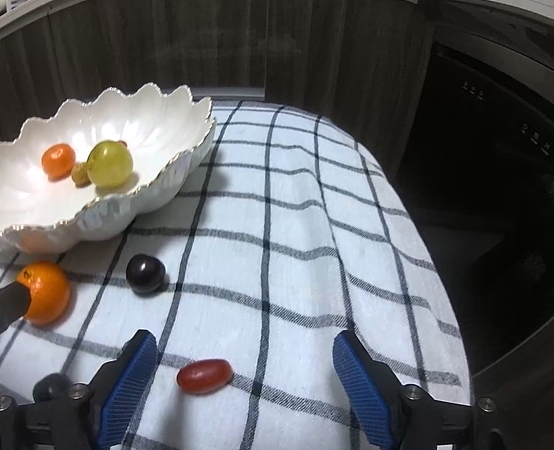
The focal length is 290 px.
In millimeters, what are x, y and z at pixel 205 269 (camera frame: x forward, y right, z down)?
(197, -51, 31)

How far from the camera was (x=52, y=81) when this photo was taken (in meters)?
0.572

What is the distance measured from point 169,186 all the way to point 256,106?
0.282 metres

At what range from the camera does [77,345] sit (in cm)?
14.1

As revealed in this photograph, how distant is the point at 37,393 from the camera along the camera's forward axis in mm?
95

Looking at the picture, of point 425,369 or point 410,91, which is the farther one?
point 410,91

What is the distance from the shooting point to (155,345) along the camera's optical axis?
10.7 cm

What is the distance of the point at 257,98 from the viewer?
0.691 metres

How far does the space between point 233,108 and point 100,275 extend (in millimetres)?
325

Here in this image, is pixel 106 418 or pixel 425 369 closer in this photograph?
pixel 106 418

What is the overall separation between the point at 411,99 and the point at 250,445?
0.798m

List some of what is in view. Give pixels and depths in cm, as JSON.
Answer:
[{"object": "red grape tomato", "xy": [204, 376], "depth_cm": 13.0}]

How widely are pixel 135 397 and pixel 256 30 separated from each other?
716mm

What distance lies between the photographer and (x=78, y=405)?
0.178 feet

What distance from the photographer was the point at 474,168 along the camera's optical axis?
1.518 feet

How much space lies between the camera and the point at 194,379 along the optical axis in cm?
12.9

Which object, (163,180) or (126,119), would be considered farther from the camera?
(126,119)

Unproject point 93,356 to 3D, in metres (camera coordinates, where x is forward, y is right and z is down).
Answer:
(0.138, -0.113, 0.080)
